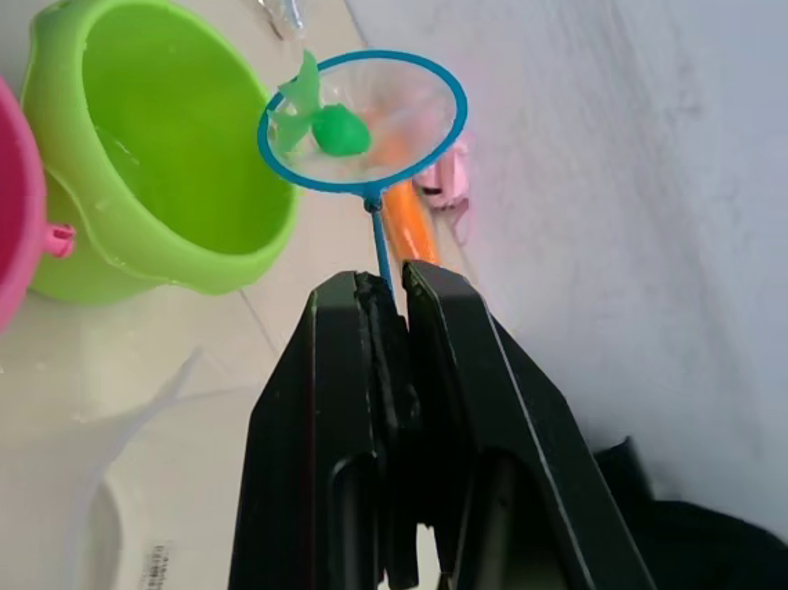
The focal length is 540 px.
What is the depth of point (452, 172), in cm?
64.0
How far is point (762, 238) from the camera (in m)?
0.546
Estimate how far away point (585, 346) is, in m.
0.694
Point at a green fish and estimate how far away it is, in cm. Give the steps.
Location: (339, 127)
Edge pixels: (275, 148), (331, 105)
Size in the image = sqrt((331 - 275)^2 + (148 - 105)^2) = 71 px
True size ≈ 2.6 cm
Distance from the camera = focal length * true size / size in the image = 540 * 2.6 / 71 = 19.8 cm
